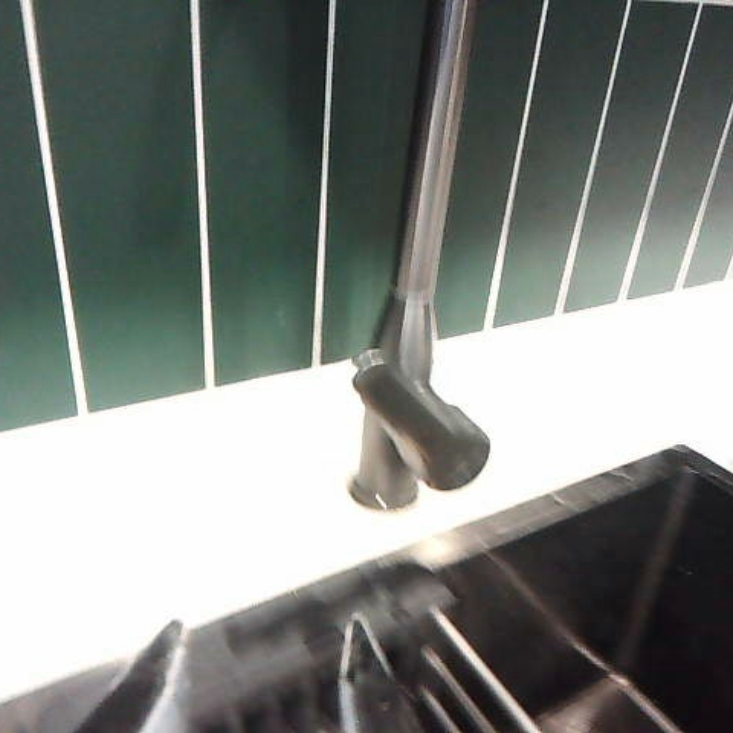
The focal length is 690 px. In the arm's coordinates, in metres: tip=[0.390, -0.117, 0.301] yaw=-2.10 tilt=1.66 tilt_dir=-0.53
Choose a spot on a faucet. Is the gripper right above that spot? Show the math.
Faucet: pixel (419, 435)
Spot straight below the gripper: below the image
Gap right in the image ≈ 0.049 m
Gap up in the image ≈ 0.230 m
Image right, in the arm's axes = (cos(yaw), sin(yaw)) = (cos(-2.10), sin(-2.10)) = (-0.505, -0.863)
Image up, in the arm's axes = (-sin(yaw), cos(yaw)) = (0.863, -0.505)
Move = gap right · image right + gap up · image up = 0.049 · (-0.505, -0.863) + 0.230 · (0.863, -0.505) = (0.174, -0.158) m
Target = tip + move = (0.390, -0.117) + (0.174, -0.158) = (0.564, -0.275) m
Distance to move = √(0.174² + (-0.158)²) = 0.235 m
Lined up (within 0.02 m)? 0.235 ≥ 0.02, so no
